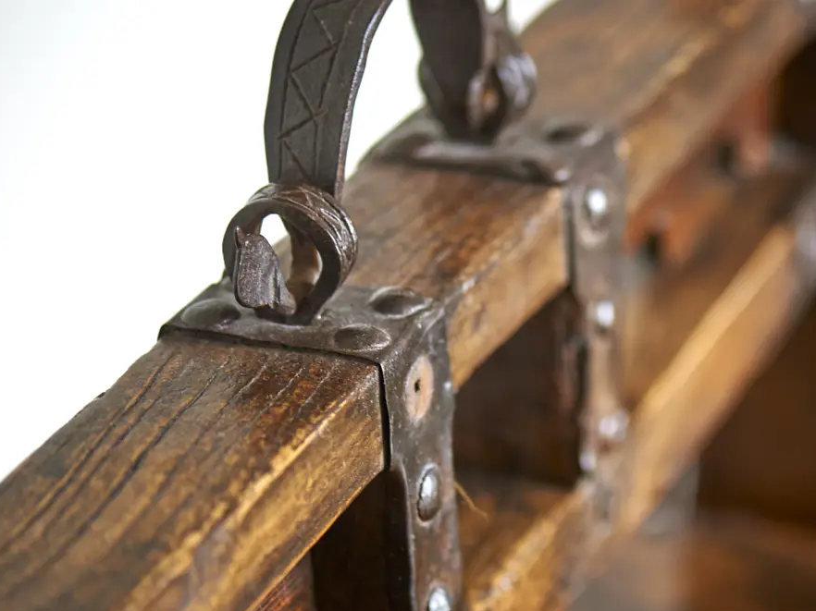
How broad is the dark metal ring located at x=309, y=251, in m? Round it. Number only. 0.03
